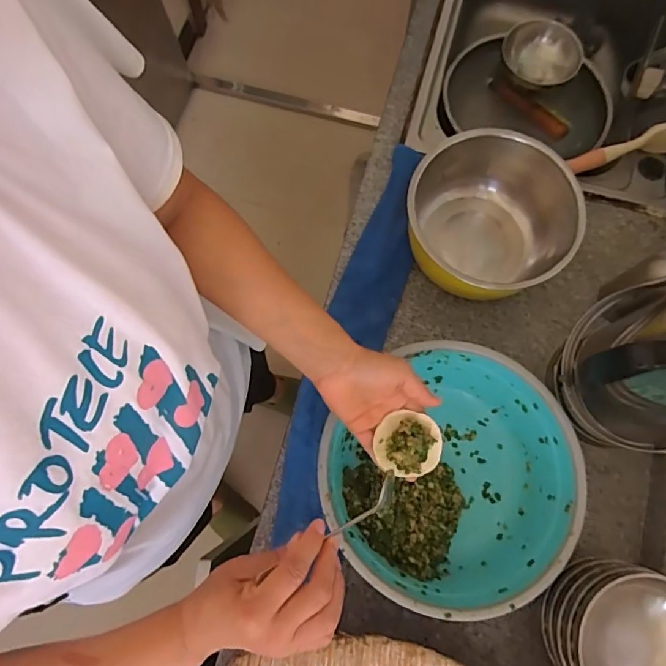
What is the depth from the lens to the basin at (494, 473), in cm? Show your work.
Edges: (455, 340), (455, 622)
Real span across the view ≈ 34.7 cm
Apparent span = 622 - 340 = 282 px
Focal length ≈ 480 px
Depth = focal length · real span / apparent span = 480 · 34.7 / 282 = 59.1 cm
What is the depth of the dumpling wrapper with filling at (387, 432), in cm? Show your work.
Edges: (408, 409), (408, 480)
Real span across the view ≈ 7.3 cm
Apparent span = 480 - 409 = 71 px
Depth = focal length · real span / apparent span = 480 · 7.3 / 71 = 49.4 cm
